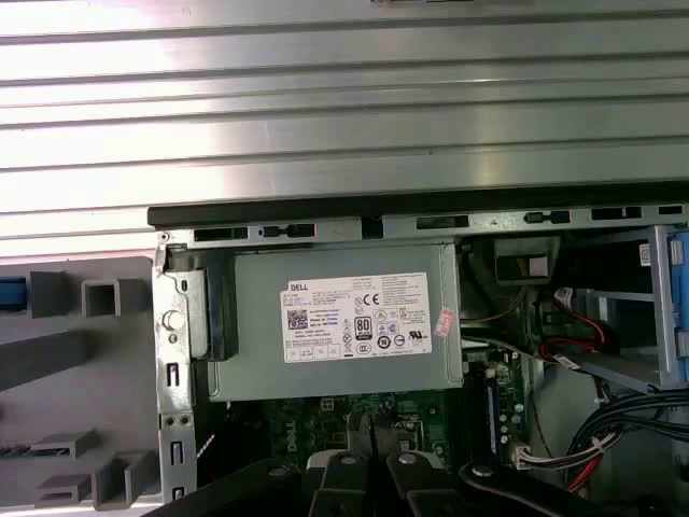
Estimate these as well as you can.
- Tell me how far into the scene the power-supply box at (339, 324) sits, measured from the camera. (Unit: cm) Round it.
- 22 cm
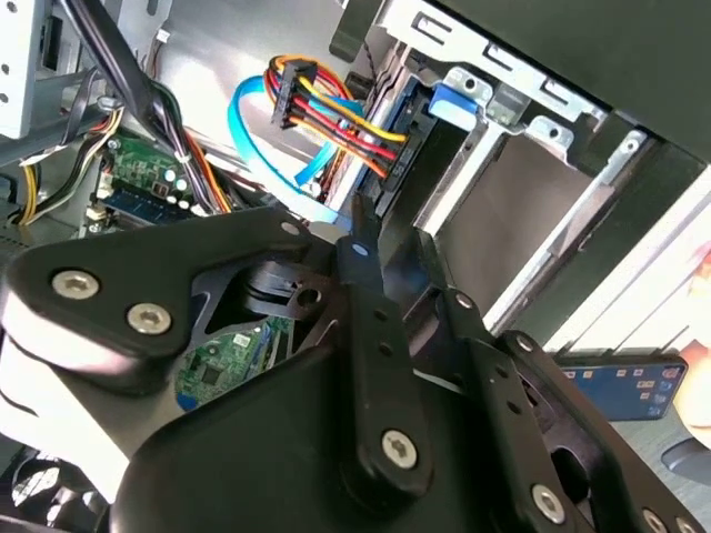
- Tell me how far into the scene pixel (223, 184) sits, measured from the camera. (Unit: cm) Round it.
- 27 cm
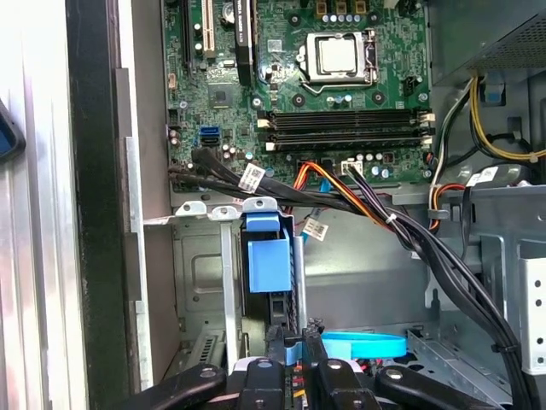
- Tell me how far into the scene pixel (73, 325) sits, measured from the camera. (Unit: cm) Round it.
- 32 cm
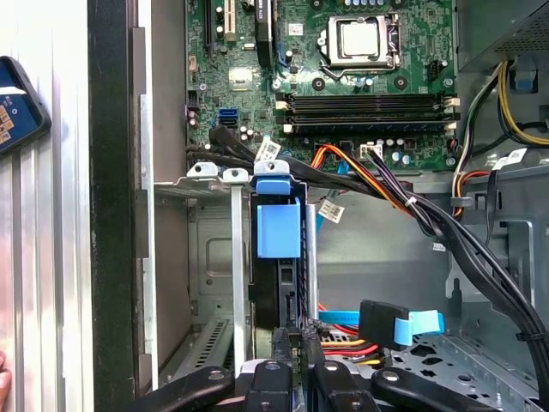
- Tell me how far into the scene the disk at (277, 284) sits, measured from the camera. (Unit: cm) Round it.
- 17 cm
